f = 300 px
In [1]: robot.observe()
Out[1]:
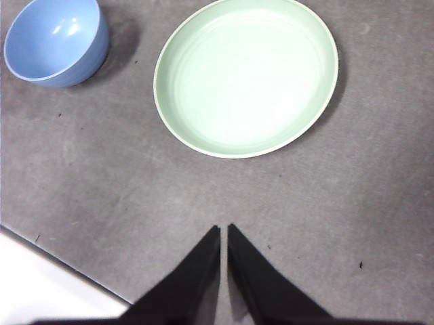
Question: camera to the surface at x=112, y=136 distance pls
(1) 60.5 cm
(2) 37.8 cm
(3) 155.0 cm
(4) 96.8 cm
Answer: 2

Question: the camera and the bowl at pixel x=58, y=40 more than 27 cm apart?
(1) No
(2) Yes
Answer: 2

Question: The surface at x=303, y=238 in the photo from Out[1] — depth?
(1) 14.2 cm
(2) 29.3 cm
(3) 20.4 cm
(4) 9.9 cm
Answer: 2

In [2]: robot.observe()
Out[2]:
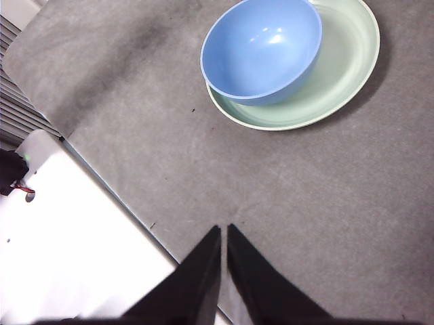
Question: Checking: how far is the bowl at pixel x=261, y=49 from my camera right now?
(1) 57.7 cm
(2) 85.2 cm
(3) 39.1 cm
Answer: 3

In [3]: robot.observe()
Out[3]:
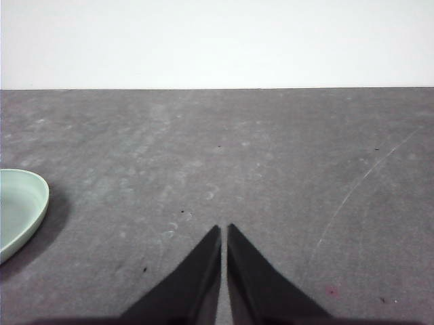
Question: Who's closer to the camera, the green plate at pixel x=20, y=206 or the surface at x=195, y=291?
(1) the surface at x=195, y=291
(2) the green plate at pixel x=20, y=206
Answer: 1

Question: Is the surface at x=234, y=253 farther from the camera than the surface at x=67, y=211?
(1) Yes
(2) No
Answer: 2

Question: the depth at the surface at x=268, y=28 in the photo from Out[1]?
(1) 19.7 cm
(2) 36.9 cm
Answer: 2

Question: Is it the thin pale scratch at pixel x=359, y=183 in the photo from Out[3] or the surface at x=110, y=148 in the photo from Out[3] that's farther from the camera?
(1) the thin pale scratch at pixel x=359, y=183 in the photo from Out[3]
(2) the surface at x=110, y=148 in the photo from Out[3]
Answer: 2

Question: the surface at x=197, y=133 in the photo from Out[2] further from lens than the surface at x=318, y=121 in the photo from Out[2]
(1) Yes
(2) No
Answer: 1

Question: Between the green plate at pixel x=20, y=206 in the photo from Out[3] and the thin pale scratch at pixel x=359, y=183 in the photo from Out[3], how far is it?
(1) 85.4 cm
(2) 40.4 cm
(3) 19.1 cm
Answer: 2

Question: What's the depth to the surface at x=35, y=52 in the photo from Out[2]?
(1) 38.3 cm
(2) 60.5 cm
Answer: 2

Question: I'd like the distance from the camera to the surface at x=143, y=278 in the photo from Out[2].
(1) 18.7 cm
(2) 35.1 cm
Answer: 2

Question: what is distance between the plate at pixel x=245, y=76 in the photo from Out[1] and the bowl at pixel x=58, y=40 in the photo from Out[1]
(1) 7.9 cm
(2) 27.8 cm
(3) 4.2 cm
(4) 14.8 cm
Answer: 2

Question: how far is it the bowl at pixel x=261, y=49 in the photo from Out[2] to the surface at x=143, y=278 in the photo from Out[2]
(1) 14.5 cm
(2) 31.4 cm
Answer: 2

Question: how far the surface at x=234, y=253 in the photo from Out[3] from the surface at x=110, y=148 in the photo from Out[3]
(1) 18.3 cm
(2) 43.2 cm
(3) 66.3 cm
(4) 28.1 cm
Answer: 2

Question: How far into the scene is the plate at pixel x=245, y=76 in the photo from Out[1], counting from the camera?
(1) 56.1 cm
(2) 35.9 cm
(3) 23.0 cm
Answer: 2

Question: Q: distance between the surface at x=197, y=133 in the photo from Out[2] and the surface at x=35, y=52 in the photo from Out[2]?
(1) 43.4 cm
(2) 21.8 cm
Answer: 1

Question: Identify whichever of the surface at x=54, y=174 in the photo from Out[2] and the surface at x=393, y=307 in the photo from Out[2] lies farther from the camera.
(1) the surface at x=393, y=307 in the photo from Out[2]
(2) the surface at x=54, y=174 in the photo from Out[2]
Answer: 2

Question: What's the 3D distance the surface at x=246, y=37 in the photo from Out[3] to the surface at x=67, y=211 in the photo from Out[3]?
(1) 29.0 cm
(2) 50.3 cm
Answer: 2

